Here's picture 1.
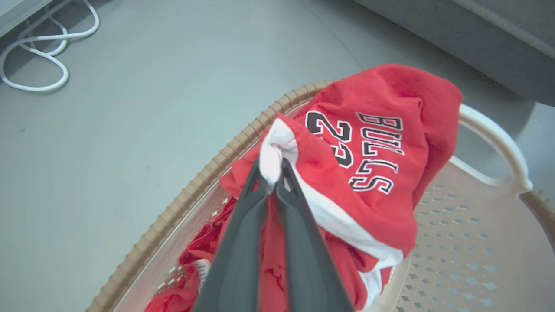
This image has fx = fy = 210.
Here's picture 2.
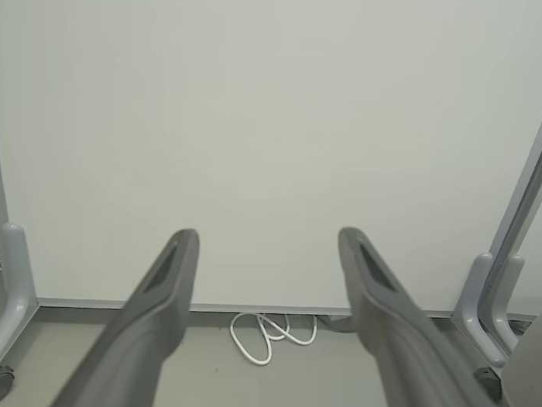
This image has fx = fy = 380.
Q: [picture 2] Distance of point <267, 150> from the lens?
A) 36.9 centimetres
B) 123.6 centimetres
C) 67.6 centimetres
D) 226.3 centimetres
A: C
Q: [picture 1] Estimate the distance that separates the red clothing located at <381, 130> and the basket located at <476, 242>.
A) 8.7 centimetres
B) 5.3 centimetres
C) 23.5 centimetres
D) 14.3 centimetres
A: D
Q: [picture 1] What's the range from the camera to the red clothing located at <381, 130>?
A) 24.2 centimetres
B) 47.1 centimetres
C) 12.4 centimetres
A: C
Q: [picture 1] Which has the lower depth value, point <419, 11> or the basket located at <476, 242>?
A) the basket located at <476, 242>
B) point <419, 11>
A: A
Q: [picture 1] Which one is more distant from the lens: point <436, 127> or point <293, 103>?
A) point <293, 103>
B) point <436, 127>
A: A
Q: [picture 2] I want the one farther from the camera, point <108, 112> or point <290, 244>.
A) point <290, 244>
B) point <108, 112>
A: A
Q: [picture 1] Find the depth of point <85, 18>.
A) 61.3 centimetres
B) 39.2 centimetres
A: B
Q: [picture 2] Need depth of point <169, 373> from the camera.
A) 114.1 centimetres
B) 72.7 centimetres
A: B
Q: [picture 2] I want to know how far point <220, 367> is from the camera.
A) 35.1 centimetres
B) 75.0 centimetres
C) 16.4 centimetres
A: B
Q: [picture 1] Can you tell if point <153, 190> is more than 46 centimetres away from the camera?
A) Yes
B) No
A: B
